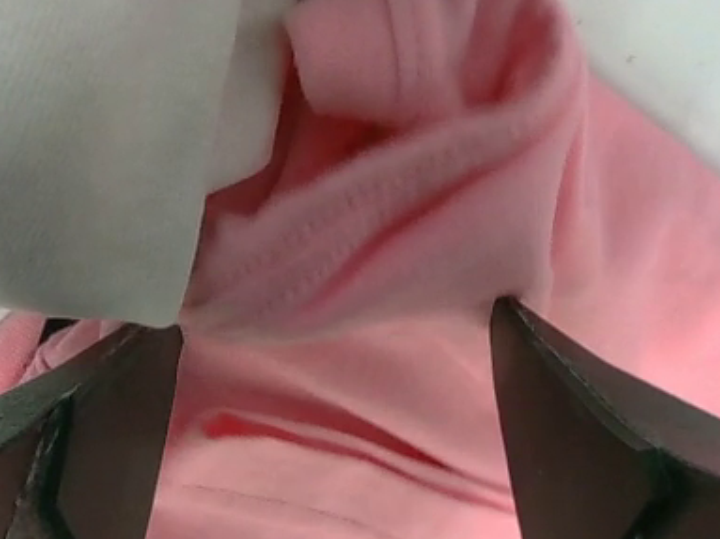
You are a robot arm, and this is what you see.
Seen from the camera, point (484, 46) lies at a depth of 12.1 cm.
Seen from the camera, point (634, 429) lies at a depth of 8.6 cm.
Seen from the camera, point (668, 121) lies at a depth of 16.1 cm.
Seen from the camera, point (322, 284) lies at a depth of 13.2 cm.
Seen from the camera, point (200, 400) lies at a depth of 15.3 cm.
